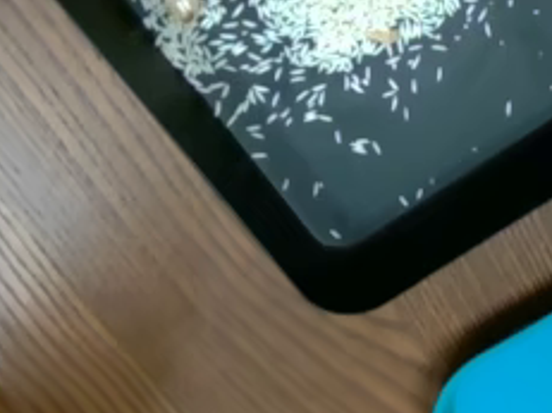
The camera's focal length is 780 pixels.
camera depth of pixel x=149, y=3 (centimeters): 30.7
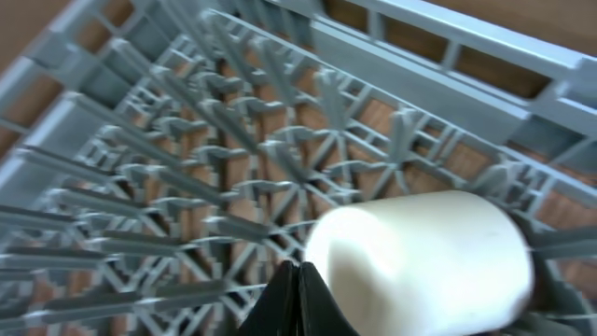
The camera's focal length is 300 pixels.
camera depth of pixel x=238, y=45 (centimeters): 30.1
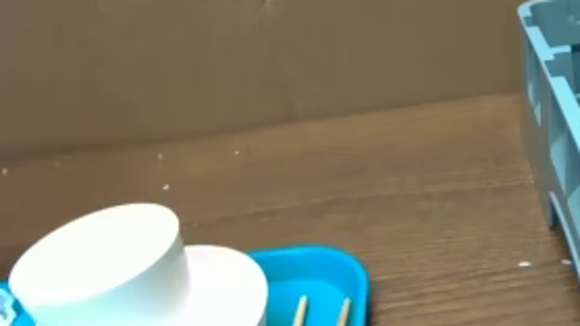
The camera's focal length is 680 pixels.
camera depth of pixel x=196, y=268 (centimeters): 36.1
